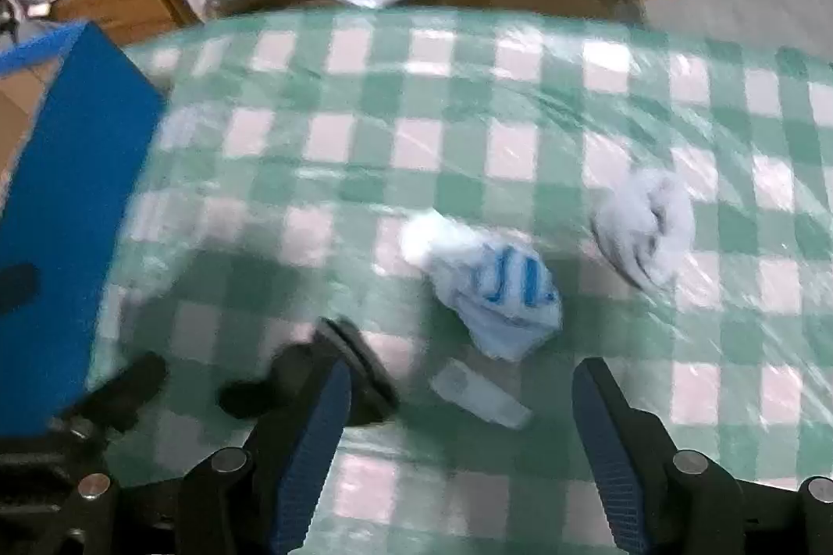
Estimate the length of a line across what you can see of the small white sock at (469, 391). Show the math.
True size ≈ 5.3 cm
Opposite edges: (439, 370), (520, 428)
Apparent size = √((520 − 439)² + (428 − 370)²) = 100 px
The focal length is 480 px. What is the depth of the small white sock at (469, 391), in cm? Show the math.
Depth = focal length × true size ÷ apparent size = 480 × 5.3 ÷ 100 = 25.4 cm
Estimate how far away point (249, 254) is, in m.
0.277
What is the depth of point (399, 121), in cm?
30.4
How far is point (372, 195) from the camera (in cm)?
29.1
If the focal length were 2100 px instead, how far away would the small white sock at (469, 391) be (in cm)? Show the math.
Depth = focal length × true size ÷ apparent size = 2100 × 5.3 ÷ 100 = 111.3 cm
